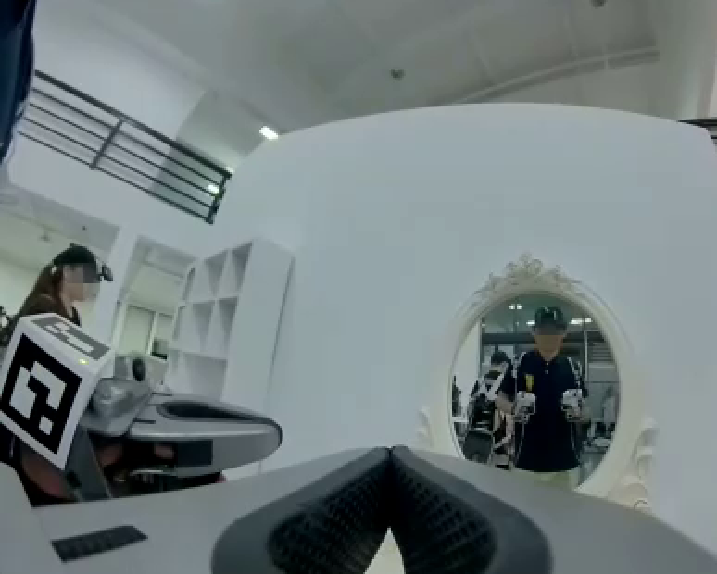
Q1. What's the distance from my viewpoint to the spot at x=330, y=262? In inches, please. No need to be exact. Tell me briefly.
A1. Seen from the camera, the spot at x=330, y=262 lies at a depth of 54 inches.

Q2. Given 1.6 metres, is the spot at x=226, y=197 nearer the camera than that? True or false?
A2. False.

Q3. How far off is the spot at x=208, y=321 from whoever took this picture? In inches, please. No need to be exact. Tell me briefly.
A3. The range from the camera to the spot at x=208, y=321 is 69 inches.

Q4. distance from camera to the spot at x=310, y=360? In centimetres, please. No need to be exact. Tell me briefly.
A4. The spot at x=310, y=360 appears at a camera distance of 123 centimetres.

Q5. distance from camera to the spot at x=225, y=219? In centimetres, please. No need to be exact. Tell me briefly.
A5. The spot at x=225, y=219 appears at a camera distance of 273 centimetres.

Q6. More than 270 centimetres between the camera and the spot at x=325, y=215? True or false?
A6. False.

